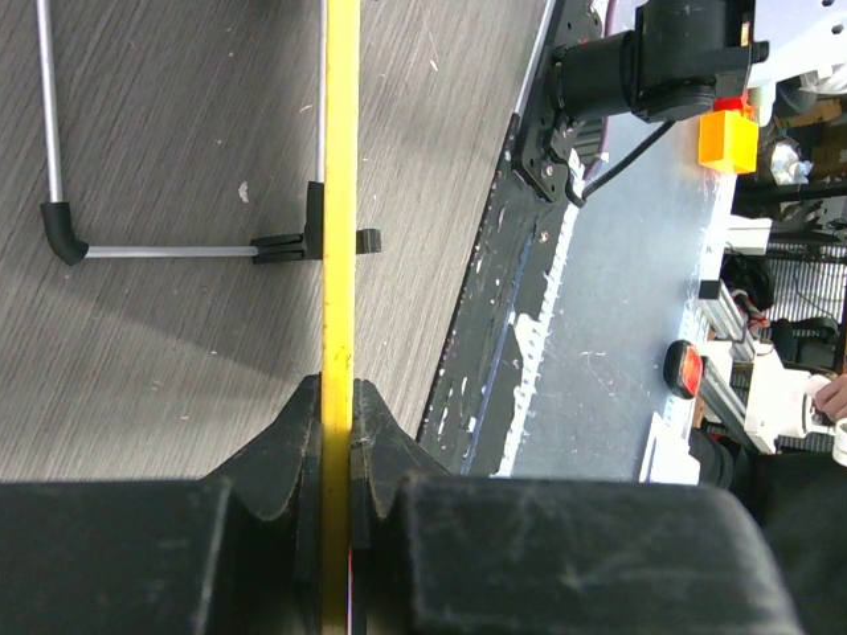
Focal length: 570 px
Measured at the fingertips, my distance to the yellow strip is 6cm.
